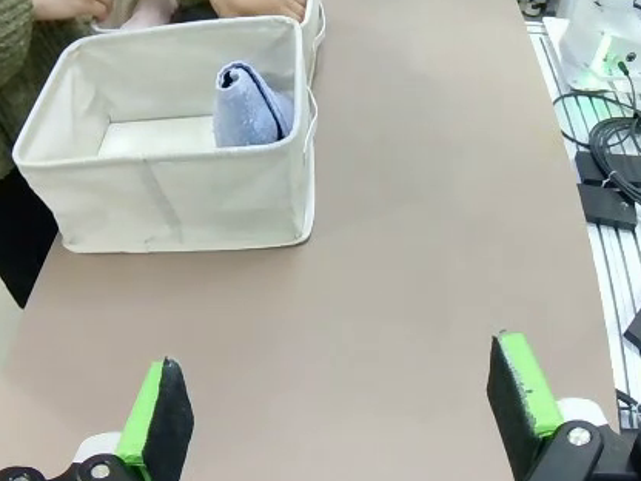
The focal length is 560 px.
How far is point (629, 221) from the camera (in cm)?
70.3
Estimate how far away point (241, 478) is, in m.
0.430
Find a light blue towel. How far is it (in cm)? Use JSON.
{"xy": [255, 114], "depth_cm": 49.0}
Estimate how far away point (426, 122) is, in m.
0.679
